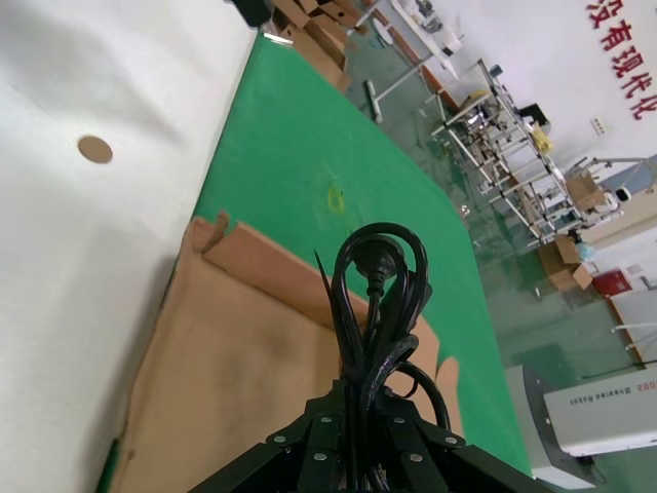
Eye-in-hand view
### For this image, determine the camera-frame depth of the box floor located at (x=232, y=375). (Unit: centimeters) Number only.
30.9

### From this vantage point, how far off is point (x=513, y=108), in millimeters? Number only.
3919

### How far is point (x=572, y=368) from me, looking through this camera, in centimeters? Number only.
375.2

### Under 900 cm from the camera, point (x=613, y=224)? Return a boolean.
True

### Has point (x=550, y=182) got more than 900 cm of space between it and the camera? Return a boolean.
False

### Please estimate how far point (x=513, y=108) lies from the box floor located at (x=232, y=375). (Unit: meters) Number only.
4.326

